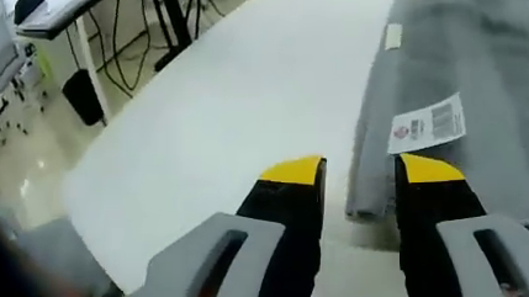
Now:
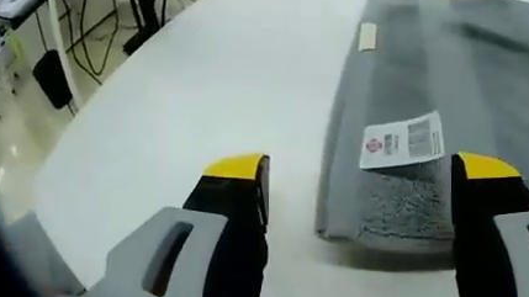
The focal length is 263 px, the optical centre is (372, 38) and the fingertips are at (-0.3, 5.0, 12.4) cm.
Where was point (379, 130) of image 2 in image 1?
[406, 117]
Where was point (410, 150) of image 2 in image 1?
[434, 133]
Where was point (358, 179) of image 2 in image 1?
[386, 163]
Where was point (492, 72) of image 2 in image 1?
[511, 60]
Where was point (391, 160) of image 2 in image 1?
[417, 144]
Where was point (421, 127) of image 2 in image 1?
[443, 111]
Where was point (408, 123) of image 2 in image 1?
[432, 109]
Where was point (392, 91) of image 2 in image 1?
[417, 83]
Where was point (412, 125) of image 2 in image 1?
[435, 109]
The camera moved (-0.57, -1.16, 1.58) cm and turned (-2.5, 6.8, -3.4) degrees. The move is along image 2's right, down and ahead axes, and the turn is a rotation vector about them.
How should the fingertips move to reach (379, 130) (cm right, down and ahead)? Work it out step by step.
Match in image 1: (406, 117)
Lens distortion: small
Corrected for the turn = (406, 117) rotated by (2.5, -6.8, 3.4) degrees = (370, 105)
Shift in y = 105 - 130 = -25 px
Pixels from centre = 105 - 38 = 67 px
Depth = (focal length · move down - pixels from centre · move ahead) / shift = (263 · (-1.16) - 67 · 1.58) / (-25) = (-305.08 - 105.86) / (-25) = -410.94 / (-25) = 16.4 cm
Right of the camera ≈ 0.5 cm
Down from the camera ≈ 6.0 cm
Offset = (right, down, depth) - fingertips = (0.5, 6.0, 16.4) - (-0.3, 5.0, 12.4) = (0.8, 1.0, 4.0) cm
Between the fingers? no
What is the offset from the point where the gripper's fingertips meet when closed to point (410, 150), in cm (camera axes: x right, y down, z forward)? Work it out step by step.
Match in image 1: (434, 133)
Lens distortion: too large to triangulate
Depth by eye ≈ 13.4 cm
Right of the camera ≈ 2.1 cm
Down from the camera ≈ 6.2 cm
Offset = (right, down, depth) - fingertips = (2.1, 6.2, 13.4) - (-0.3, 5.0, 12.4) = (2.4, 1.2, 1.0) cm
Between the fingers? maybe
